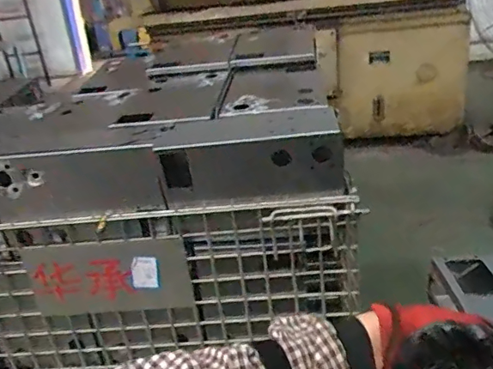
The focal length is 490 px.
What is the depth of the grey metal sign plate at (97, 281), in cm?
91.4
